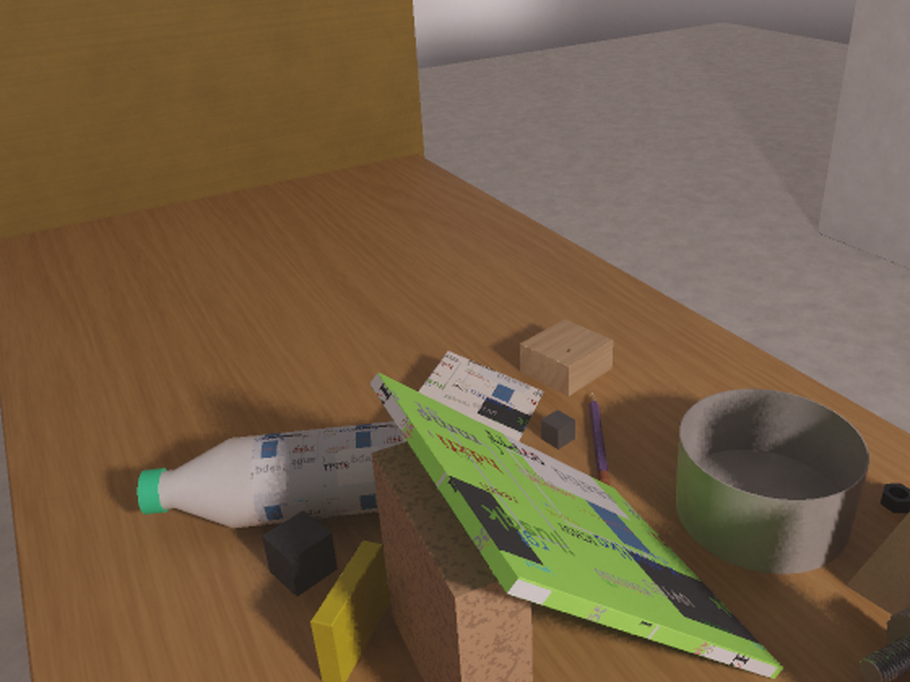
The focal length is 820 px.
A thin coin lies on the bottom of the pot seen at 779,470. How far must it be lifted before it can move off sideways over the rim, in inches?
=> 2.1 inches.
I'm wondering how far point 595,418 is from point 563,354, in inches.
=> 2.7 inches.
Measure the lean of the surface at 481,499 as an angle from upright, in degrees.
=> 47 degrees.
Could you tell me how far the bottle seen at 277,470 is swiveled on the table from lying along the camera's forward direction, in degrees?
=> 87 degrees.
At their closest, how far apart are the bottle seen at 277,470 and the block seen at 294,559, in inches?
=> 0.3 inches.
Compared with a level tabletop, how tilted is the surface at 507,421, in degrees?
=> 17 degrees.
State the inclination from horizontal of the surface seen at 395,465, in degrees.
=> 0 degrees.
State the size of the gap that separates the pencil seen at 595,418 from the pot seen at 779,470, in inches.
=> 1.9 inches.
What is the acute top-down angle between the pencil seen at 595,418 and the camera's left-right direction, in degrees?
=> 86 degrees.
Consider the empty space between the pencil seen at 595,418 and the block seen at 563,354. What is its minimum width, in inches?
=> 0.6 inches.
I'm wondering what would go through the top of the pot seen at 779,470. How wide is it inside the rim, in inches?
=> 4.6 inches.
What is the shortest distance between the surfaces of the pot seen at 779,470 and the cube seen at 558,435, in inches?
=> 3.6 inches.
